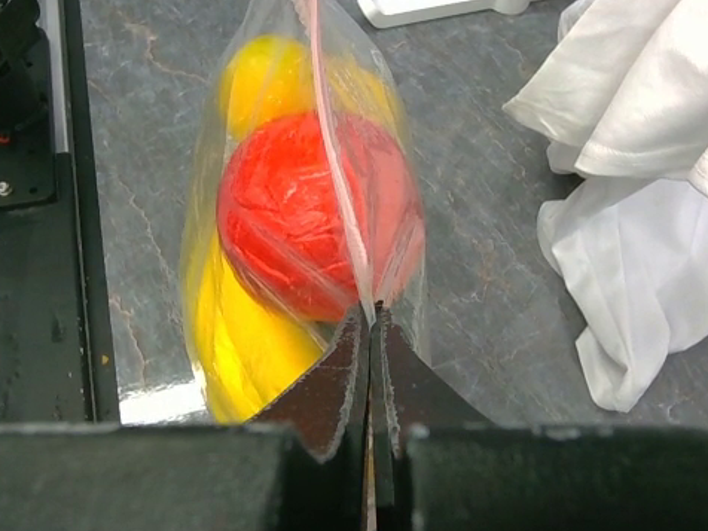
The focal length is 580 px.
[INFO] the food at (296, 214) camera range: 0.197m
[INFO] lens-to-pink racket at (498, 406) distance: No pink racket visible
